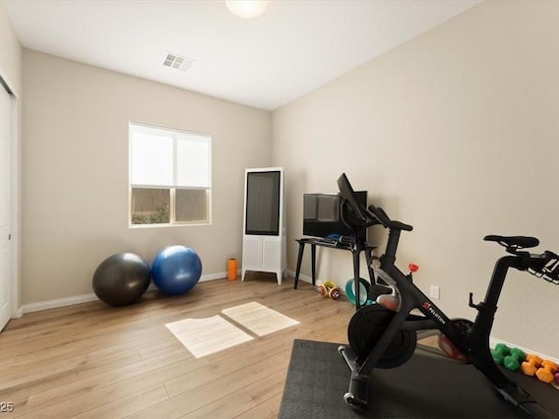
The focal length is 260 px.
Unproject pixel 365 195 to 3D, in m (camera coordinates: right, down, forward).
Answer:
(1.01, -0.17, 3.09)

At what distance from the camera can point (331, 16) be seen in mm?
2467

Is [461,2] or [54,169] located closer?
[461,2]

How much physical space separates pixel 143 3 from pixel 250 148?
255cm

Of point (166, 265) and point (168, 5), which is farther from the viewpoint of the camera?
point (166, 265)

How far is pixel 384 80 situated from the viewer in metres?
3.07

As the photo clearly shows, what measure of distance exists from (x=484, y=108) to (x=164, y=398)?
10.9 feet

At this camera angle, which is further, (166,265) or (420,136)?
(166,265)

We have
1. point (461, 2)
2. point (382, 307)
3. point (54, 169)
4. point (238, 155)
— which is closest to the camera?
point (382, 307)

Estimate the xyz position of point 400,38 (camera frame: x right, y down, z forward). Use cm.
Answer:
(129, -183, 282)

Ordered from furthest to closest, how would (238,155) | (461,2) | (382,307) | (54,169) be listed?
(238,155) → (54,169) → (461,2) → (382,307)

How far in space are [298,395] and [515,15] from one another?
3.31 metres

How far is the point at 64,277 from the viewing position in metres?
3.08

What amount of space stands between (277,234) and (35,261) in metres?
3.00

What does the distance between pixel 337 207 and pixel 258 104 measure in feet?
8.01

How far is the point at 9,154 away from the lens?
8.47ft

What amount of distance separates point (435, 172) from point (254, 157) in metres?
2.93

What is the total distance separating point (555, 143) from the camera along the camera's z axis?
1.98 metres

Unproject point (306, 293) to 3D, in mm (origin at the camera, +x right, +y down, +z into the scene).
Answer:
(371, 1167, 3615)

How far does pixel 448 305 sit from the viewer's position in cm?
252

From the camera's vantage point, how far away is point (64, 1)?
2.26 meters

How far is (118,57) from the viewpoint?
3.09 metres

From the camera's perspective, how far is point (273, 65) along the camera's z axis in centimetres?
332
